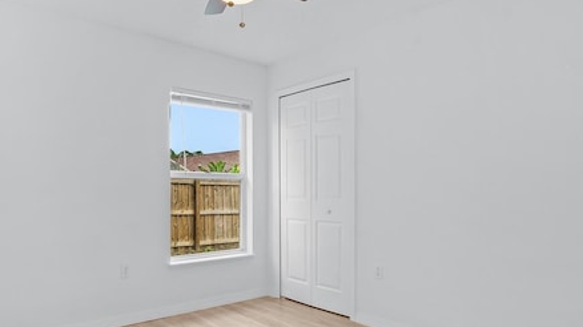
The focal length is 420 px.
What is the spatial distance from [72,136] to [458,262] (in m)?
3.07

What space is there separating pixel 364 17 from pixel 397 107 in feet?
2.51

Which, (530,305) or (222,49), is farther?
(222,49)

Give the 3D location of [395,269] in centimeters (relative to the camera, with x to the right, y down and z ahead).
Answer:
(84, 87, 351)

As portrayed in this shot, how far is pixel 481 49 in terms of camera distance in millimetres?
3122

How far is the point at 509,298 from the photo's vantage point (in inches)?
114

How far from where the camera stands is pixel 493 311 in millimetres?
2955

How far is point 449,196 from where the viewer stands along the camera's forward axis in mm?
3231

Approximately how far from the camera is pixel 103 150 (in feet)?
11.1

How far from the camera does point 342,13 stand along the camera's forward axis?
136 inches

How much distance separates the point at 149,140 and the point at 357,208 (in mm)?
1940

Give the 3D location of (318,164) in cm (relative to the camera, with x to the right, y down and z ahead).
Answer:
(25, 1, 418)

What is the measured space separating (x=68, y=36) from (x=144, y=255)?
6.28ft

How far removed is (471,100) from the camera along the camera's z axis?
10.3 feet

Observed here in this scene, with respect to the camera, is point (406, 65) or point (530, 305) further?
point (406, 65)

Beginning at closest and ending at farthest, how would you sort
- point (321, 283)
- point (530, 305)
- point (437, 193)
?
point (530, 305) → point (437, 193) → point (321, 283)

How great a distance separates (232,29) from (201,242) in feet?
6.74

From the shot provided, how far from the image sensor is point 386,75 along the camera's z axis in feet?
12.0

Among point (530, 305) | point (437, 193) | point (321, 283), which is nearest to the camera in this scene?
point (530, 305)

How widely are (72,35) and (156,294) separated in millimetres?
2295

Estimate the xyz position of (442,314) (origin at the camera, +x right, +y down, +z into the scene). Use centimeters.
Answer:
(111, 112, 321)

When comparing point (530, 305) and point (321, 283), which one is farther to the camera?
point (321, 283)

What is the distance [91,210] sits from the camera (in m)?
3.26
